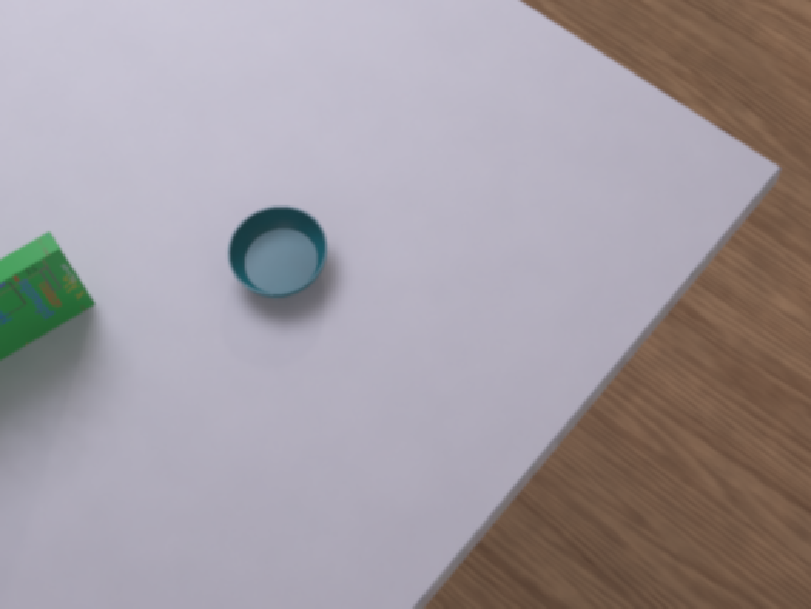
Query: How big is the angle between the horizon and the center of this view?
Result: 65 degrees
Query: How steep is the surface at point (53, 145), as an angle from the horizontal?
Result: 0 degrees
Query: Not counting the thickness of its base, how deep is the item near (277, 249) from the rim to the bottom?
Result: 2.2 centimetres
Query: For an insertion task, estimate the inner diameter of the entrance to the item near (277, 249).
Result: 8.4 centimetres
